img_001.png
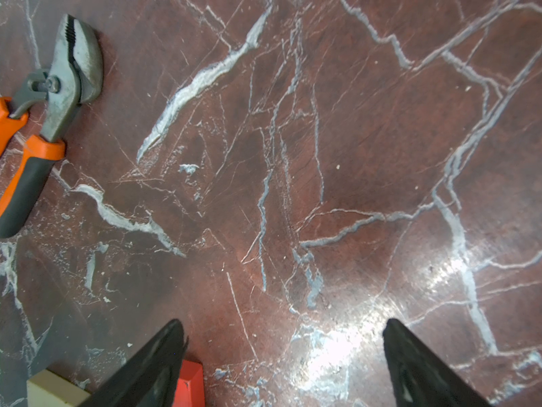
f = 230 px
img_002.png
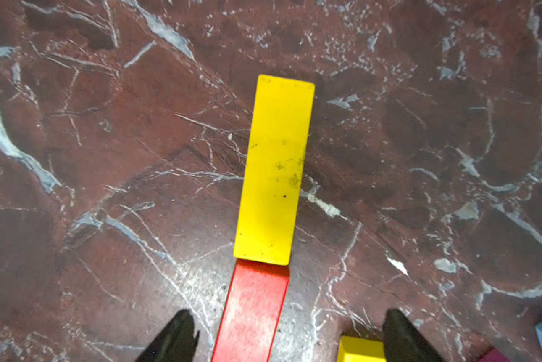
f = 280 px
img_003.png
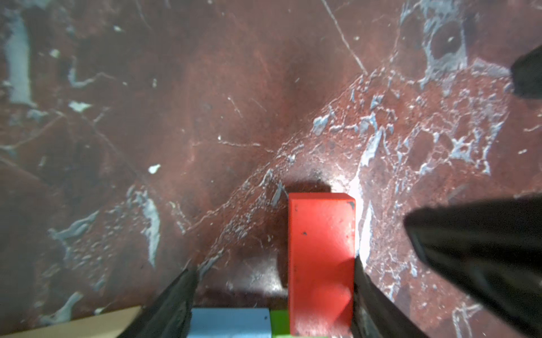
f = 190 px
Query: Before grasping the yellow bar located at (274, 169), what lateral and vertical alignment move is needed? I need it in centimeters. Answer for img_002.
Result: Left: 1cm, then up: 2cm.
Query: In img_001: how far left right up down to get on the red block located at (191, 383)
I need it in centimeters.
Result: Left: 7cm, then down: 10cm.
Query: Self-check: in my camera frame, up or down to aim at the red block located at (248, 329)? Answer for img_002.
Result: Down.
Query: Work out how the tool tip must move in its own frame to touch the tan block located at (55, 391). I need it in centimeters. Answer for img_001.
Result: Left: 21cm, then down: 16cm, then forward: 5cm.
